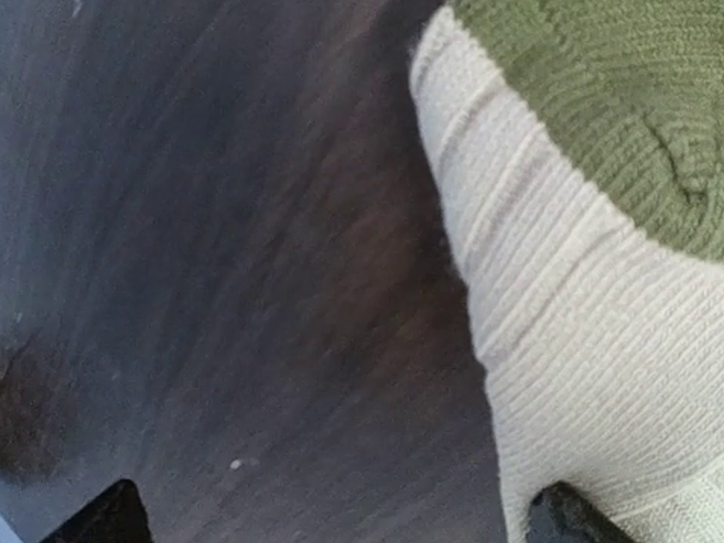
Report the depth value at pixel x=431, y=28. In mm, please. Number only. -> 75
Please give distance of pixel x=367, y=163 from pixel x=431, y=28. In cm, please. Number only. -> 2.9
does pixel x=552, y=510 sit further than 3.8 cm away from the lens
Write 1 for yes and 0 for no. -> 1
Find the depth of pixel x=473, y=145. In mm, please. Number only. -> 77
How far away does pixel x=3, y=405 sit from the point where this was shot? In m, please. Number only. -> 0.206
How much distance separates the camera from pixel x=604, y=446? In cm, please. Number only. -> 8.1
